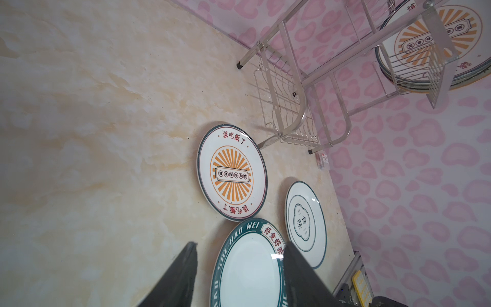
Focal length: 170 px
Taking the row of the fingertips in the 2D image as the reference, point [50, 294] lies below it.
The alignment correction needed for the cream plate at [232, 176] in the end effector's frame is 9 mm to the left and 108 mm down.
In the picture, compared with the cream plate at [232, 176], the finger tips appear lower.
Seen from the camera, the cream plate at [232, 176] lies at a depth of 349 mm.
